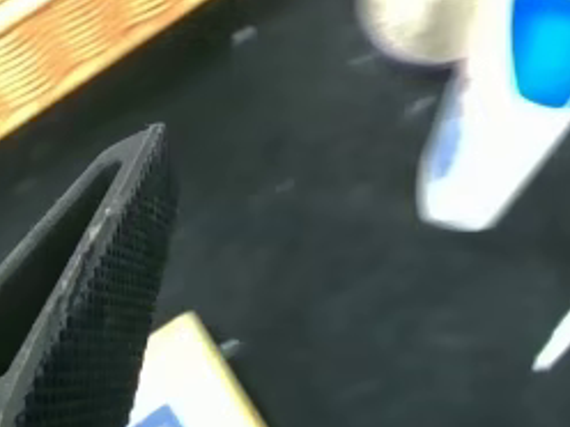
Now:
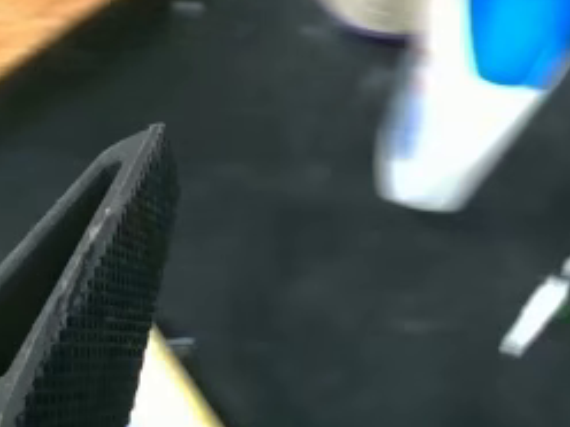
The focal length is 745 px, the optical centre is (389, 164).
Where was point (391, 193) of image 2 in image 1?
[430, 215]
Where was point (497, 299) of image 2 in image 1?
[527, 317]
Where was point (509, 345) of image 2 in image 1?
[540, 363]
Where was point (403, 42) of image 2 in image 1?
[449, 71]
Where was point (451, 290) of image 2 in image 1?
[484, 306]
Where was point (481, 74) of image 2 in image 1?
[523, 95]
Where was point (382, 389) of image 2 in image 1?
[417, 398]
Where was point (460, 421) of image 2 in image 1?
out of view
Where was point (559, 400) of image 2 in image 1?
out of view
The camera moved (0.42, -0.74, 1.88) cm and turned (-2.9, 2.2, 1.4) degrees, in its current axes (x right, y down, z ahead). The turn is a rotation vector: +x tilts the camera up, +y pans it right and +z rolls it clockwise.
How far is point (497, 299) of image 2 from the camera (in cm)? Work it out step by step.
In image 1: (527, 317)
Lens distortion: small
Corrected for the turn = (527, 317) rotated by (2.9, -2.2, -1.4) degrees = (500, 274)
Disparity in y = 274 - 299 = -25 px
Pixels from centre = 274 - 164 = 110 px
Depth = (focal length * move down - pixels from centre * move ahead) / disparity = (745 * (-0.74) - 110 * 1.88) / (-25) = (-551.3 - 206.8) / (-25) = -758.1 / (-25) = 30.3 cm
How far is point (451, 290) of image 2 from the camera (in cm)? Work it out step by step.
In image 1: (484, 306)
Lens distortion: small
Corrected for the turn = (484, 306) rotated by (2.9, -2.2, -1.4) degrees = (457, 265)
Disparity in y = 265 - 290 = -25 px
Pixels from centre = 265 - 164 = 101 px
Depth = (focal length * move down - pixels from centre * move ahead) / disparity = (745 * (-0.74) - 101 * 1.88) / (-25) = (-551.3 - 189.88) / (-25) = -741.18 / (-25) = 29.6 cm
